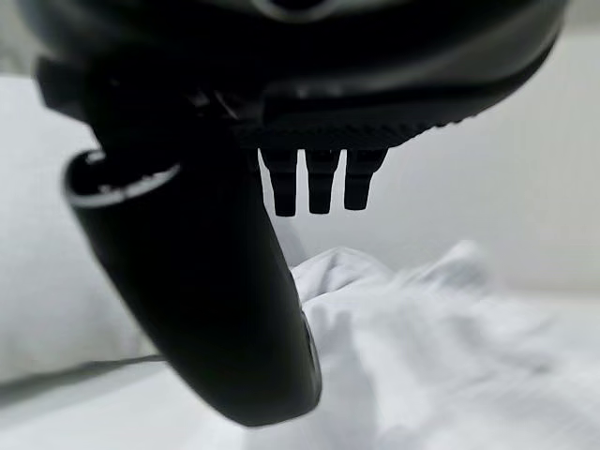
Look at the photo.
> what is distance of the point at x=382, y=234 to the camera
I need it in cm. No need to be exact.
47 cm
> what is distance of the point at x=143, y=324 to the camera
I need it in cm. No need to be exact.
6 cm
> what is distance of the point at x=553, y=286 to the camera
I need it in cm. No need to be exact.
39 cm
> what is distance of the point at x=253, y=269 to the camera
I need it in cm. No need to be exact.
6 cm
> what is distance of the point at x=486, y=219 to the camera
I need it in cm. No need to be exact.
40 cm
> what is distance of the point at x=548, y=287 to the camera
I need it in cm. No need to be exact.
39 cm
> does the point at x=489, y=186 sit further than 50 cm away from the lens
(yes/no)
No
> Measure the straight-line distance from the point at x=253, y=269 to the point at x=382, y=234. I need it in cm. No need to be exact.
43 cm
